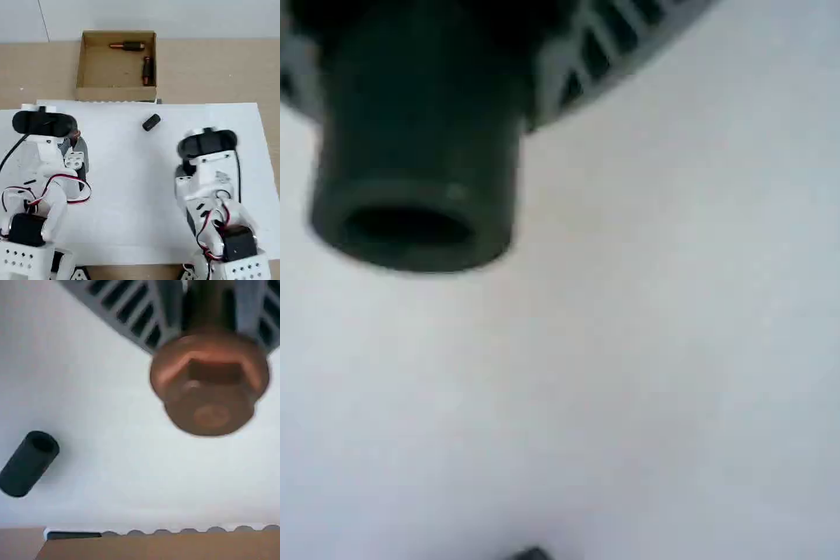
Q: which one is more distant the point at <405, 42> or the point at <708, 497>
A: the point at <708, 497>
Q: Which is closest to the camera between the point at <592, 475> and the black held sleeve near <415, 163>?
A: the black held sleeve near <415, 163>
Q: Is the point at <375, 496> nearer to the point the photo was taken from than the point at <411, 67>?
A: no
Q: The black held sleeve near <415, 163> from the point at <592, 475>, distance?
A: 17.2 centimetres
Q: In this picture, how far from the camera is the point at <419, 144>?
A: 6.0 centimetres
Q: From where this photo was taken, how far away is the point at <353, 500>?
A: 20.2 centimetres
